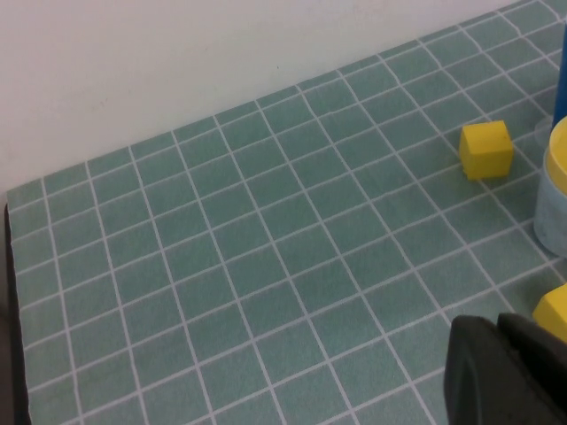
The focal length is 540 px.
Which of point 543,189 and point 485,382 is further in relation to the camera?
point 543,189

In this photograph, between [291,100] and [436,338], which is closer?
[436,338]

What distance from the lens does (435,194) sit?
1.612 ft

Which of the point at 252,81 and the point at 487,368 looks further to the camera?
the point at 252,81

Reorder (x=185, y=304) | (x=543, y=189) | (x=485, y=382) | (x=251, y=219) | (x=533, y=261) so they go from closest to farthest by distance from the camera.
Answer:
(x=485, y=382)
(x=543, y=189)
(x=533, y=261)
(x=185, y=304)
(x=251, y=219)

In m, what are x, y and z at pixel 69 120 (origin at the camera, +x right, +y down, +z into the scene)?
(-0.218, -0.100, 0.550)

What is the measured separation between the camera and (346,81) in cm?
60.4

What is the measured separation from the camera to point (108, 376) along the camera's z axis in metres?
0.438

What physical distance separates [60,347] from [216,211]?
182mm

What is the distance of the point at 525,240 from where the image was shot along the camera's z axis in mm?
446

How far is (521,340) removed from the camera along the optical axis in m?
0.100

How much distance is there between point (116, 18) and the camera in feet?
1.602

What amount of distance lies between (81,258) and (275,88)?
0.910 feet

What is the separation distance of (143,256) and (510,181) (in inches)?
13.41

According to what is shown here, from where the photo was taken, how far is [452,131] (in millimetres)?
535

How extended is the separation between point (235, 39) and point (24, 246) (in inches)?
11.60

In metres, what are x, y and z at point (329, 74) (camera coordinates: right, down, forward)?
(0.050, -0.165, 0.616)

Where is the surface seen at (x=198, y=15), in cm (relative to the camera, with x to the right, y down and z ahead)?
(-8.2, -19.4, 51.4)

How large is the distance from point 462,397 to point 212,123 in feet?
1.729

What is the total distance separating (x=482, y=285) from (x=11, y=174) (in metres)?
0.477

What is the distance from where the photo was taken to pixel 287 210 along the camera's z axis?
510 mm

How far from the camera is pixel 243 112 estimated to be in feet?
1.970

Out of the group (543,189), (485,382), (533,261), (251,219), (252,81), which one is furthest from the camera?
(252,81)
